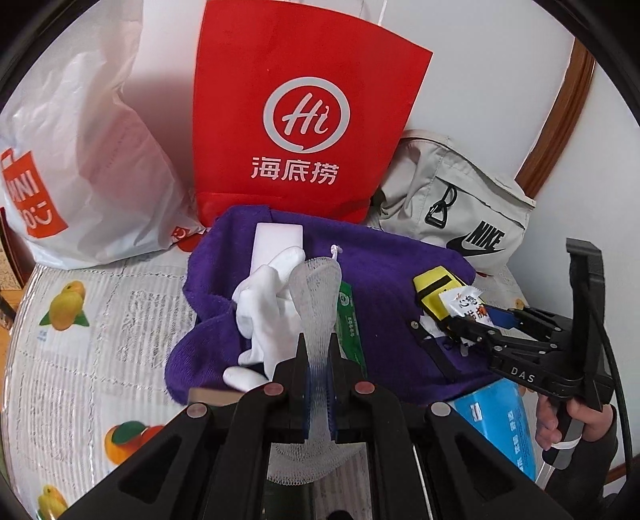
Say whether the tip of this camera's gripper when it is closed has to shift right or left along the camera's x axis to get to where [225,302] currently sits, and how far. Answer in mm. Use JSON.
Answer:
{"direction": "left", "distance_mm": 74}

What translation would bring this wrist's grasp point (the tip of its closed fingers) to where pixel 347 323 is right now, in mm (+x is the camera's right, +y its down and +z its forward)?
(32, 11, 112)

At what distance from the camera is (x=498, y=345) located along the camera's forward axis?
0.151 meters

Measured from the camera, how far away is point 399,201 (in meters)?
0.330

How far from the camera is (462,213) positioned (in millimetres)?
298

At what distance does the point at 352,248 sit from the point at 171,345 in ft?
0.782

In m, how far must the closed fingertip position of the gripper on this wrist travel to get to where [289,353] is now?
0.026

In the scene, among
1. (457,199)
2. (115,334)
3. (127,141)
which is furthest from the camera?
(457,199)

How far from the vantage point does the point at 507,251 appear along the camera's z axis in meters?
0.355

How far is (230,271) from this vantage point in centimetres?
23.4

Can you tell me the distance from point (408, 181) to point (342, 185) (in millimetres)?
103

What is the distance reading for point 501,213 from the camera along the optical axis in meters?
0.311

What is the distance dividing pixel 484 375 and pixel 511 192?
0.984 feet

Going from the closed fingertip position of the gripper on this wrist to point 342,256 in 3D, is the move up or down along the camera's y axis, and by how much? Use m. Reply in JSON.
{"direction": "up", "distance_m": 0.062}

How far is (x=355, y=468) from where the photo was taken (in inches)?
6.49

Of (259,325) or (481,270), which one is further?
(481,270)

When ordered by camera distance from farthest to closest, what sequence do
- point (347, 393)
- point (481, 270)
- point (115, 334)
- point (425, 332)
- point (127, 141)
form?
point (481, 270), point (425, 332), point (115, 334), point (127, 141), point (347, 393)

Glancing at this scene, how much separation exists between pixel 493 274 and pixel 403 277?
0.832 feet

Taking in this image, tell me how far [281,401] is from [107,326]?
0.223m

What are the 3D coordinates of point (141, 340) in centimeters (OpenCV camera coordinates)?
(-16.4, 5.8, 18.4)

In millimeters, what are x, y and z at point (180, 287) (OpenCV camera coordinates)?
(-142, 10, 229)

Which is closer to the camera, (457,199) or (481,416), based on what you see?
(481,416)

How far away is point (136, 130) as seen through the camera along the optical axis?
0.486 ft

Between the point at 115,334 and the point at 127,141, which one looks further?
the point at 115,334

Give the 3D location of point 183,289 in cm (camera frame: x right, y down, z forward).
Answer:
(-11.7, 1.0, 19.4)

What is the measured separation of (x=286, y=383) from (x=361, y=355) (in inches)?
6.32

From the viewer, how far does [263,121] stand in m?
0.198
